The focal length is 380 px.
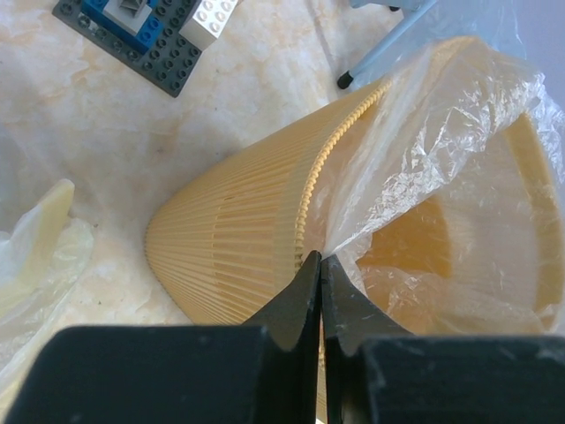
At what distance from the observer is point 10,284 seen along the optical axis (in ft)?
0.728

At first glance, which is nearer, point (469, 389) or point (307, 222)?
point (469, 389)

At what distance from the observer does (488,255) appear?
28.2 centimetres

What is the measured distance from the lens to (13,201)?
0.748ft

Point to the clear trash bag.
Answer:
(470, 132)

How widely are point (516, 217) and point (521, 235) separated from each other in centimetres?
1.4

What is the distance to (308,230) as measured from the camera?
160 millimetres

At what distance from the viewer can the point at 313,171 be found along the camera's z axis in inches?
6.38

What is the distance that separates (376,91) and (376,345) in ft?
0.519

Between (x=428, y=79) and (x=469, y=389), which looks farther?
(x=428, y=79)

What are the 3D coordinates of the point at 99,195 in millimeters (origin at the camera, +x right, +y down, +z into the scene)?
(-176, -16, 386)

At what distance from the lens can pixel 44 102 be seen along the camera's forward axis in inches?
14.39

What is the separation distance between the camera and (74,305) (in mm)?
369

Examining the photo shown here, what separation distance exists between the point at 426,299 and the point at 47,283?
0.307 m

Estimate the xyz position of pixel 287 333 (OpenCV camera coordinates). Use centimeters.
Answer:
(0.1, 2.4, 7.5)

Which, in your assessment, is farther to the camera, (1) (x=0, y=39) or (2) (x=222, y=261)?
(1) (x=0, y=39)

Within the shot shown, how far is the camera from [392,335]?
7.3 centimetres

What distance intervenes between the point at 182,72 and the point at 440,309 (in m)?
0.359
